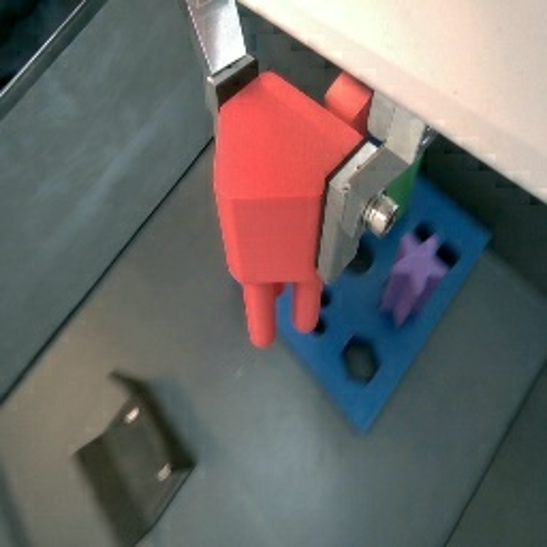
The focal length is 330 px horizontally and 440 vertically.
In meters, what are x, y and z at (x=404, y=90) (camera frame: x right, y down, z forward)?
(0.031, -0.031, 0.074)

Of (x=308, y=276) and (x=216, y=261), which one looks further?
(x=216, y=261)

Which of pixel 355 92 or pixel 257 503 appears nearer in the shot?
pixel 355 92

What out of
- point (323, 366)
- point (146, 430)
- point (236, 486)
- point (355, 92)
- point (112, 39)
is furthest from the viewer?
point (112, 39)

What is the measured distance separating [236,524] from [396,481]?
196mm

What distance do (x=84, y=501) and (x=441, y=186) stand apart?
1.893 ft

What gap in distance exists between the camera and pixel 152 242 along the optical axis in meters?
0.534

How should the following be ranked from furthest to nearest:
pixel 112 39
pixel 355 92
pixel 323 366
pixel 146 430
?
pixel 112 39, pixel 146 430, pixel 323 366, pixel 355 92

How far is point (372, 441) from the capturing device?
1.319ft

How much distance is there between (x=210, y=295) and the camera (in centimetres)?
49.1

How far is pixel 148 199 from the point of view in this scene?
0.538m

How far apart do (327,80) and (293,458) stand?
0.398 meters

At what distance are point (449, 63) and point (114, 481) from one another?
0.494m

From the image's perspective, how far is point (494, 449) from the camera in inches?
14.82

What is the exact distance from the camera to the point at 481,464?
1.229 feet

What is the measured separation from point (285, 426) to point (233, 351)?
0.336 feet

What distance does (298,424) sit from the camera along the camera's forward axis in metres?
0.423

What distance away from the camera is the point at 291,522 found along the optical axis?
396 mm

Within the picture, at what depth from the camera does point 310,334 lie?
398 millimetres

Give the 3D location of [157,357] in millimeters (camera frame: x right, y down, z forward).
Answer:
(-160, 92, 482)

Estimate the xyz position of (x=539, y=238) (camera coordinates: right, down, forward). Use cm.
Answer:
(30.9, -3.0, 37.4)

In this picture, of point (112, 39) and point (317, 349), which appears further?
point (112, 39)

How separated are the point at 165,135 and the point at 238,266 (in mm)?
459
